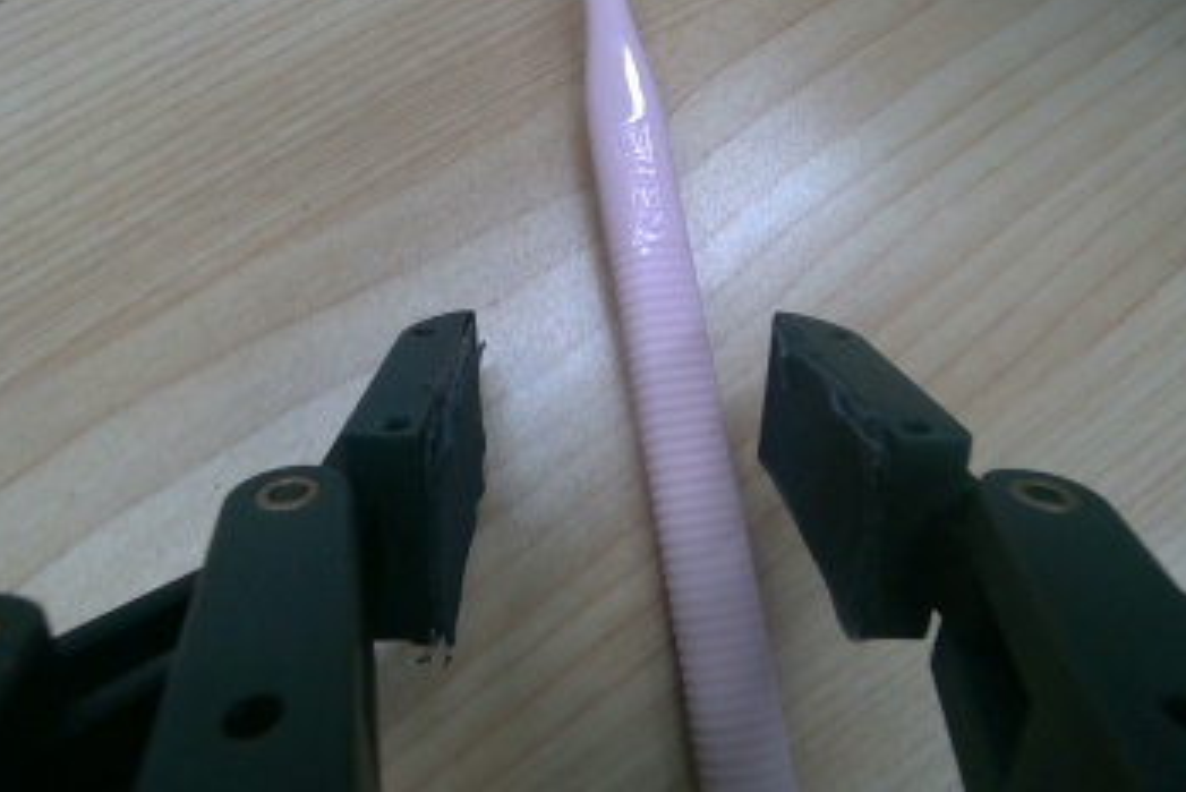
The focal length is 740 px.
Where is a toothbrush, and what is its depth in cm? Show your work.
Pixel: (715, 606)
Opposite edges: (638, 391), (715, 377)
Span in the image = √((715 − 638)² + (391 − 377)²) = 78 px
Real span ≈ 1.2 cm
Distance from the camera = focal length × real span / span in the image = 740 × 1.2 / 78 = 11.4 cm
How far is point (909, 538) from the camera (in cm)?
7.4
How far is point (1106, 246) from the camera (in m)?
0.127
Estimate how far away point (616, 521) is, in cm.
11.2
